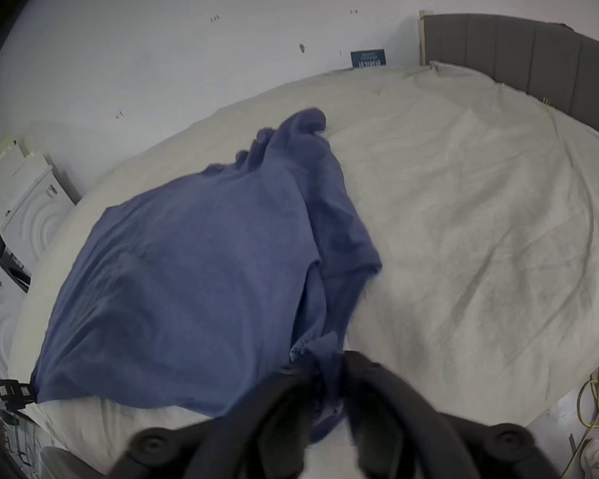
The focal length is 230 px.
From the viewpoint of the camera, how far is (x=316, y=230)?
0.214 m

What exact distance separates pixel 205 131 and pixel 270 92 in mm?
387

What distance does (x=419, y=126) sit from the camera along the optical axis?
32.3 cm

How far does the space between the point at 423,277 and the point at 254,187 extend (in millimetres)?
212

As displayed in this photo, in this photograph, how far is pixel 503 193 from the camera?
0.617 ft

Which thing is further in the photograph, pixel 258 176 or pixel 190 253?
pixel 258 176

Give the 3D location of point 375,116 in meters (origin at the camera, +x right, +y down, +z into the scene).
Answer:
(0.137, -0.239, 0.376)

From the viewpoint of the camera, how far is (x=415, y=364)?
0.121 m

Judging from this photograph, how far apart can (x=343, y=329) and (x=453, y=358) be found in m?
0.082

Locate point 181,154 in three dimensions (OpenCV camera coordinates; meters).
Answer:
(-0.321, -0.229, 0.537)

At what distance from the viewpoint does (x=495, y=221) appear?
170mm

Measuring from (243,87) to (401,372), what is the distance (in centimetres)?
118.6

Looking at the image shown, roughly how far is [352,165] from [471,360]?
258 millimetres

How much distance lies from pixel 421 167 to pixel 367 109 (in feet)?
0.778

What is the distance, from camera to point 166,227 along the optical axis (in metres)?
0.283

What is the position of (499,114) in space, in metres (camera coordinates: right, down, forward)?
(0.417, -0.290, 0.309)

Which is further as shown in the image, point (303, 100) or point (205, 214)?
point (303, 100)

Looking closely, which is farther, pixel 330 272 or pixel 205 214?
pixel 205 214

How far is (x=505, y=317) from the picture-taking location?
116 mm

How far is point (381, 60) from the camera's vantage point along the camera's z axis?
2.821 feet

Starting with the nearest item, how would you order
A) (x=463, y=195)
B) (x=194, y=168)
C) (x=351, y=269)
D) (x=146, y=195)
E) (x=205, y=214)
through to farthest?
1. (x=351, y=269)
2. (x=463, y=195)
3. (x=205, y=214)
4. (x=146, y=195)
5. (x=194, y=168)

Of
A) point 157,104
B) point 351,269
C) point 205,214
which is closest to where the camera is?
point 351,269

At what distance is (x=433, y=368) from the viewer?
0.114 m
